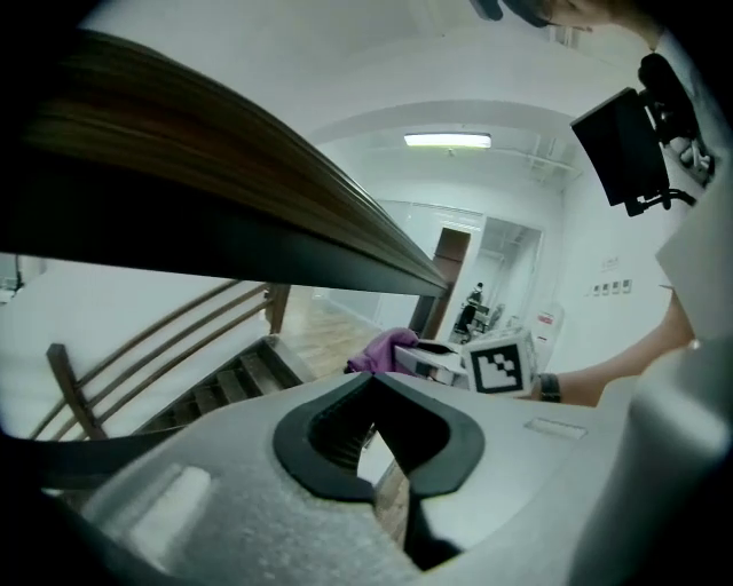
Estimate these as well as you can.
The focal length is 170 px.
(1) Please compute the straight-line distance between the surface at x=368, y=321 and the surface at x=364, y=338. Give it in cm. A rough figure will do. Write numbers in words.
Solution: Eighty-six centimetres
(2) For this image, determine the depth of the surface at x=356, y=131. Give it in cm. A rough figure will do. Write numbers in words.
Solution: One hundred twenty-four centimetres
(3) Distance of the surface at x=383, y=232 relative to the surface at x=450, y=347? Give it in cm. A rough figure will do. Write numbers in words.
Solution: Twenty-one centimetres
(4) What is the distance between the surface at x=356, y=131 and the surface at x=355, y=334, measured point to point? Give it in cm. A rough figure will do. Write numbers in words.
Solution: Two hundred thirty-eight centimetres
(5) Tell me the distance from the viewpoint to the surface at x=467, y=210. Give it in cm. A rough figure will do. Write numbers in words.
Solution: Two hundred thirty-seven centimetres
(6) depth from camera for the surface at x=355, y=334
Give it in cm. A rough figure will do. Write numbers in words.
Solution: Two hundred thirty-nine centimetres
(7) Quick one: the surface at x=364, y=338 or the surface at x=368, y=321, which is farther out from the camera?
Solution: The surface at x=368, y=321
